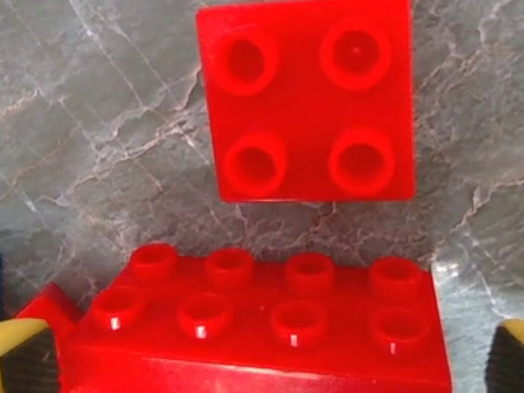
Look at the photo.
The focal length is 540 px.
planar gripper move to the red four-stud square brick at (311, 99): right: 0.6 cm, up: 4.3 cm
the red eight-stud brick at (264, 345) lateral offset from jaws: left: 0.1 cm
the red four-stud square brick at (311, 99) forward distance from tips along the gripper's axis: 0.7 cm
